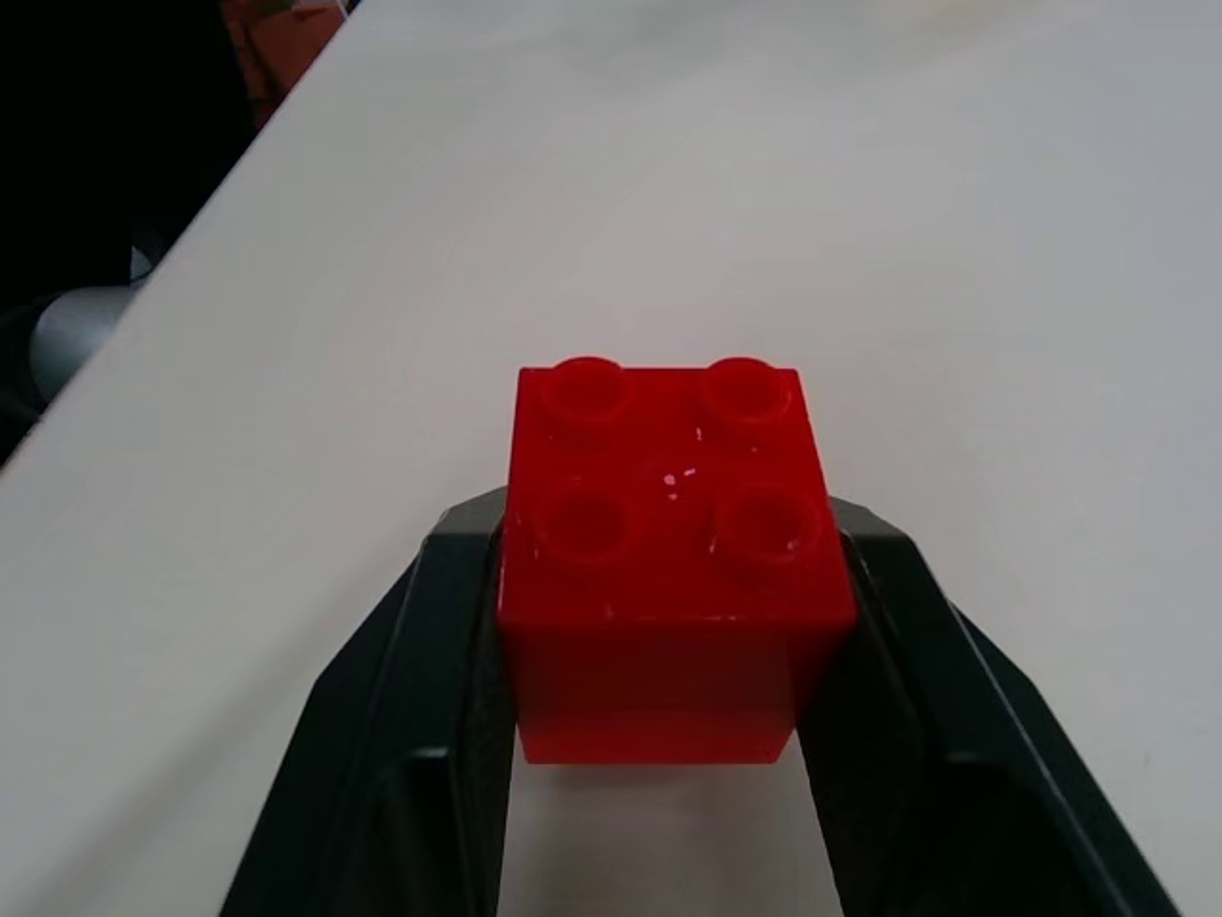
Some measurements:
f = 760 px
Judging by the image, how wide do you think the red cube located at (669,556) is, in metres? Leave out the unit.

0.031

